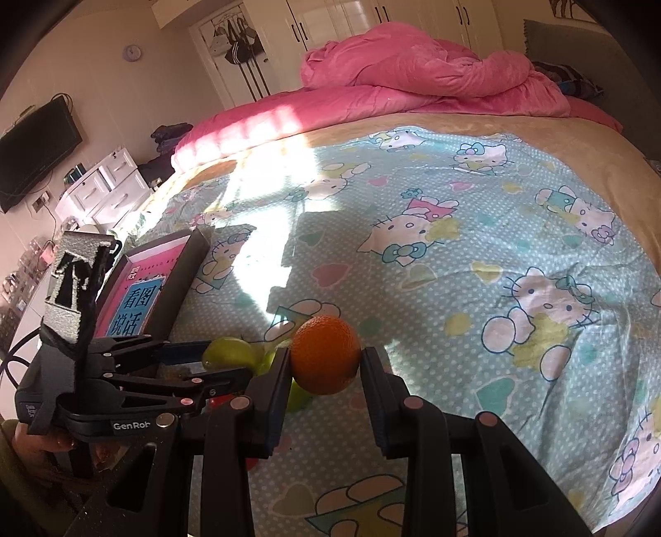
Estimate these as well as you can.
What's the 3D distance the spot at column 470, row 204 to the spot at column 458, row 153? I get 0.169 m.
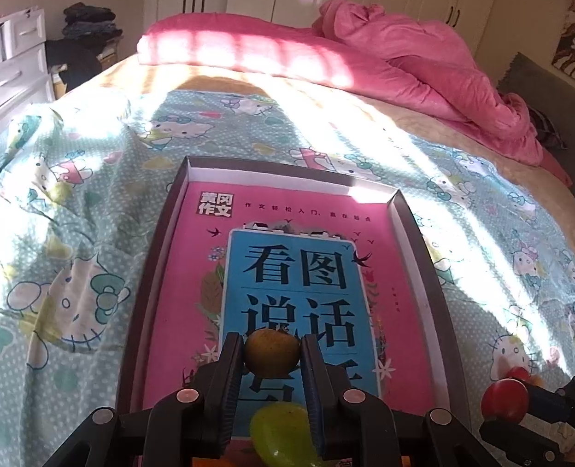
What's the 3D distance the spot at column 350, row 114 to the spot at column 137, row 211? I get 0.424 m.
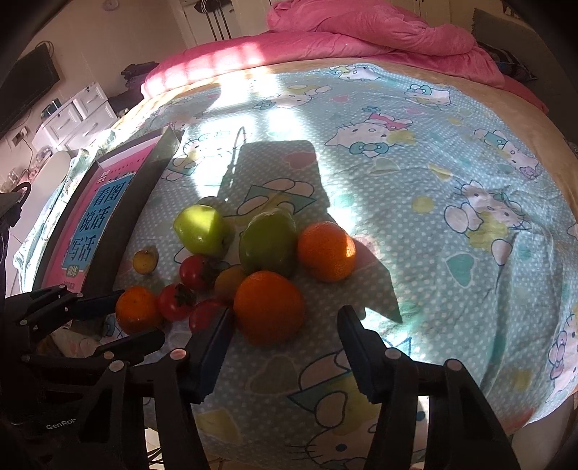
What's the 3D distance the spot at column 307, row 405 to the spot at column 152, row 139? I get 0.389 m.
